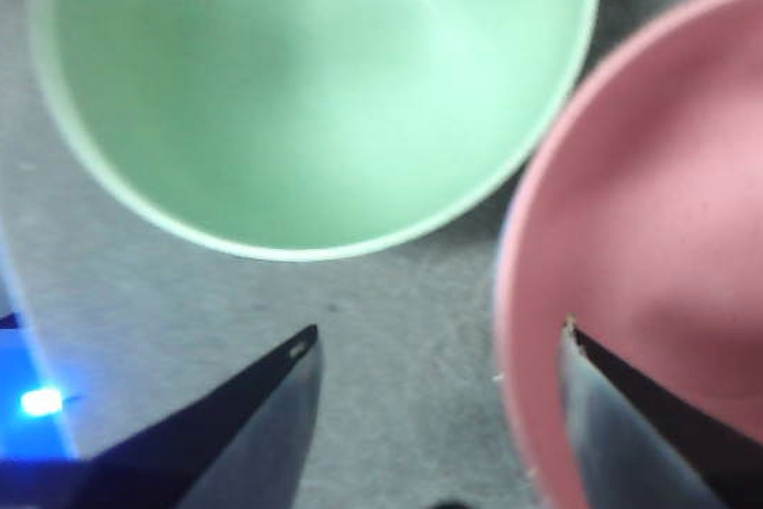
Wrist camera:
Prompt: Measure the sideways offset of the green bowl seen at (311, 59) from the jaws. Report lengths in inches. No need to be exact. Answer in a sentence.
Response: Seen from the wrist camera, the green bowl seen at (311, 59) is offset from the fingertips by 2 inches to the left.

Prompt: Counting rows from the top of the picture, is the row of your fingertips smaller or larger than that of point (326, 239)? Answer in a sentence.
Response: The row number is larger for the fingertips.

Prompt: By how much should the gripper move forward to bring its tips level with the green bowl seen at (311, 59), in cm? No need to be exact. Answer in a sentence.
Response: The remaining forward travel before the fingers are even with the green bowl seen at (311, 59) is 12 centimetres.

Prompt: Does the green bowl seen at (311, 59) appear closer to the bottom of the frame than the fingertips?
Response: No.

